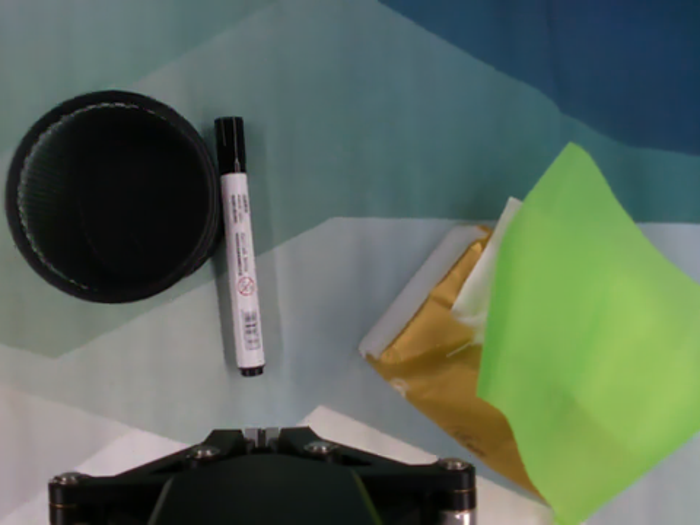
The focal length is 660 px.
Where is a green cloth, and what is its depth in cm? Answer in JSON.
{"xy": [603, 378], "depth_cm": 33.2}
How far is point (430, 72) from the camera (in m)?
0.39
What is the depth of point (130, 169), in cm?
38.1
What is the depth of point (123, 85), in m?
0.38
